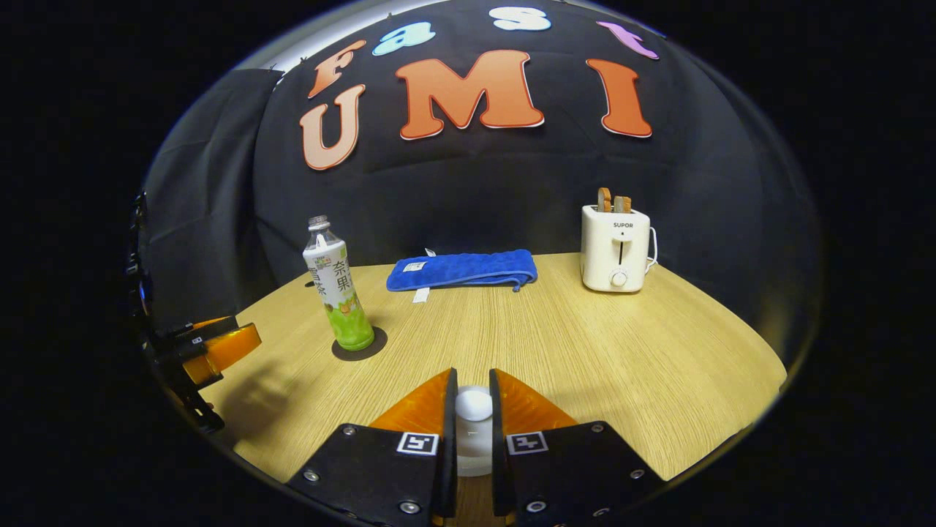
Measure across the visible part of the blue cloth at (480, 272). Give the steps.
True size ≈ 35.7 cm
Opposite edges: (388, 279), (535, 269)
Apparent size = √((535 - 388)² + (279 - 269)²) = 147 px
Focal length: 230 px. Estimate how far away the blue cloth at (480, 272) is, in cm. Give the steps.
Depth = focal length × true size / apparent size = 230 × 35.7 / 147 = 55.9 cm
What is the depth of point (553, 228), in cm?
63.5
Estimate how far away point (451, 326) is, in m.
0.369
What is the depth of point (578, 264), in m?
0.586
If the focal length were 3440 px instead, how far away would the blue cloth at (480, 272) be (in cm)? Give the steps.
Depth = focal length × true size / apparent size = 3440 × 35.7 / 147 = 835.4 cm
